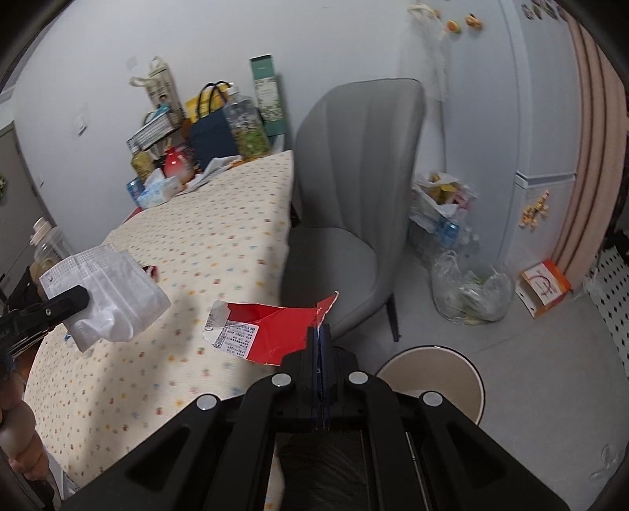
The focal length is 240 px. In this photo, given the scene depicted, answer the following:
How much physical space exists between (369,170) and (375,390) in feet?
1.928

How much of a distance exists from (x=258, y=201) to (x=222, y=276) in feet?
0.593

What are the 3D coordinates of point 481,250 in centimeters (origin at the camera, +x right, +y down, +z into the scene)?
(77.6, -8.9, 93.1)

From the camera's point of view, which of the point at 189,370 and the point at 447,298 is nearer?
the point at 189,370

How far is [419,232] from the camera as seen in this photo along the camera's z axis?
3.657 ft

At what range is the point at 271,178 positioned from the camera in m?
0.465

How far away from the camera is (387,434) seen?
5.2 cm

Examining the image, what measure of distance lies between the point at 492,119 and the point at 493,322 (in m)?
0.817

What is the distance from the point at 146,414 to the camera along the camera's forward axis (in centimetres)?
15.2

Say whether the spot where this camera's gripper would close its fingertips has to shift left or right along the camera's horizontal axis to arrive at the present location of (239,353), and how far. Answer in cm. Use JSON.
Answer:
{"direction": "left", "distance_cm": 5.5}

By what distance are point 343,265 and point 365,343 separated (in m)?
0.440

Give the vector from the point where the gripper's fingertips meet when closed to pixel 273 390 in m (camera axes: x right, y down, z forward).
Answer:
(-0.015, 0.003, -0.058)

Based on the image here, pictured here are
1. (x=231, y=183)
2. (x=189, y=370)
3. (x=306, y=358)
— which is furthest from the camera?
(x=231, y=183)

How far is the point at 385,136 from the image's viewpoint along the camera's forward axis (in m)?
0.455

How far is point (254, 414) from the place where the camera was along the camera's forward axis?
60 mm

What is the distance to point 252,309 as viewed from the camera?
180 mm

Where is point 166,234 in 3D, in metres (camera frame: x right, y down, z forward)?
(-0.298, -0.070, 0.416)

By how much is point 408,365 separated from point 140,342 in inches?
20.23

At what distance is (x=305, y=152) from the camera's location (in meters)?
0.704

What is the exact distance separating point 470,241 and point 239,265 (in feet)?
3.295

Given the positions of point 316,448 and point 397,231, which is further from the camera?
point 397,231

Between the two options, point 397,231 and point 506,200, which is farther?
point 506,200

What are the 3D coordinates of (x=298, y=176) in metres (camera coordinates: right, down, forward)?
(-0.053, -0.311, 0.769)

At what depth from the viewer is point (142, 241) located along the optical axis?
444mm

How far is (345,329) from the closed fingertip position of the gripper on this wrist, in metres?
0.446

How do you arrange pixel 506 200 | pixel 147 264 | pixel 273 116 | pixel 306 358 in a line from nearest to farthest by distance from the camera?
1. pixel 306 358
2. pixel 147 264
3. pixel 506 200
4. pixel 273 116

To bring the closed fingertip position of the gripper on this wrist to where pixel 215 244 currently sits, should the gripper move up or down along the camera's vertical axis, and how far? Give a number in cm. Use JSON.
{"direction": "up", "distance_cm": 7.2}
